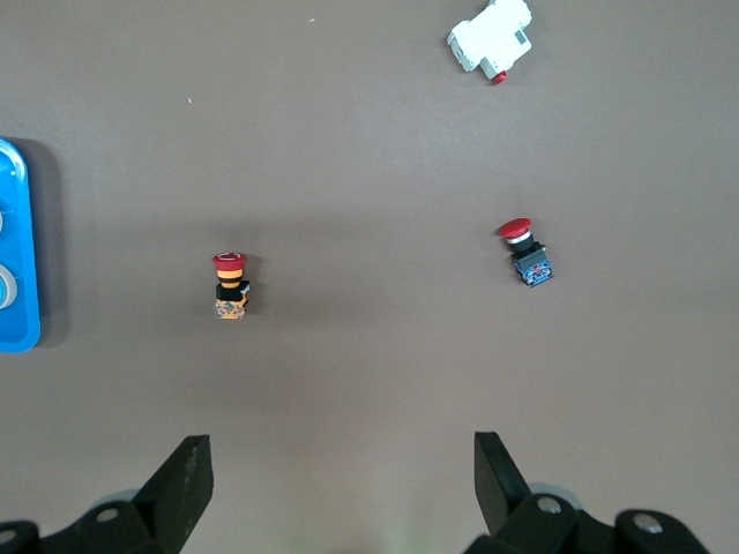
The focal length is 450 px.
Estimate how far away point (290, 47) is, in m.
0.499
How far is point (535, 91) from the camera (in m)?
0.508
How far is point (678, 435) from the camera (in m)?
0.612
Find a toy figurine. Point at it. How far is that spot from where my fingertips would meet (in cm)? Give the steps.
Where the fingertips would meet: at (342, 441), depth ~ 16.4 cm
Toy figurine: at (532, 264), depth ~ 53.1 cm
Forward = object depth - fingertip depth = 53.1 - 16.4 = 36.7 cm
Right of the fingertips ~ 20.2 cm
Down from the fingertips ~ -7.6 cm
Straight-line distance = sqrt(forward**2 + right**2 + down**2) = sqrt(36.7**2 + 20.2**2 + (-7.6)**2) = 42.6 cm
